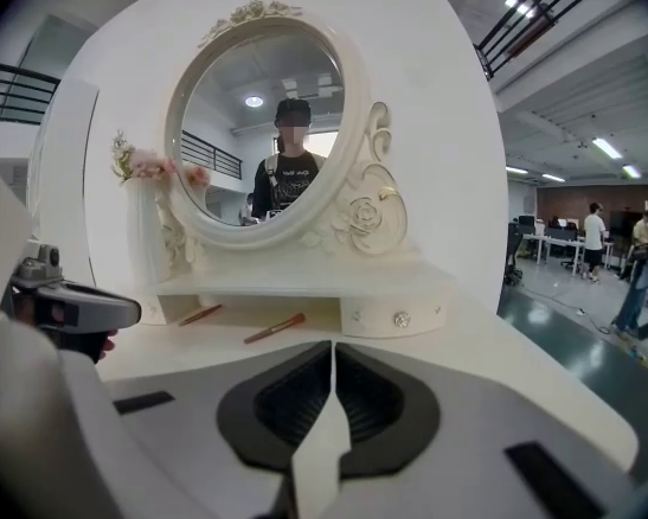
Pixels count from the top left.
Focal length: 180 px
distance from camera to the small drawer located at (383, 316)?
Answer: Estimated at 24.5 centimeters.
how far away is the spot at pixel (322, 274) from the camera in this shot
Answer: Around 32.8 centimeters.
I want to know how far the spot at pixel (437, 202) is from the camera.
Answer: About 31.5 centimeters.
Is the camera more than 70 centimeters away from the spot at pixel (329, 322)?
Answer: no
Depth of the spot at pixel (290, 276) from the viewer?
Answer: Around 33.2 centimeters.
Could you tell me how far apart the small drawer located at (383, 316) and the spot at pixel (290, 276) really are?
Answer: The distance is about 17.9 centimeters.
